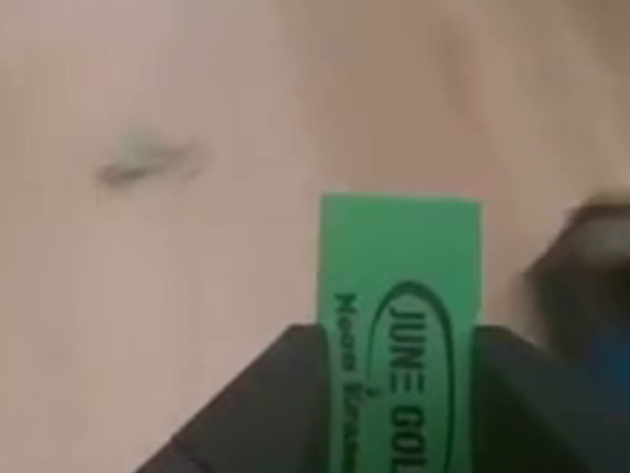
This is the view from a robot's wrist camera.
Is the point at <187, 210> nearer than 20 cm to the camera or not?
No.
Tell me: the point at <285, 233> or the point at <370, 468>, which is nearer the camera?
The point at <370, 468>.
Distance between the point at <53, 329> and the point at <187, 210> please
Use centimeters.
4.5 cm.
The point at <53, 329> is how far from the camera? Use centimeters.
21.7 cm.
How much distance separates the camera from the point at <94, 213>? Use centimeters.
23.3 cm.
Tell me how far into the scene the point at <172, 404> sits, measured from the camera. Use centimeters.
21.3 cm.
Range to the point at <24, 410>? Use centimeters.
20.6 cm.
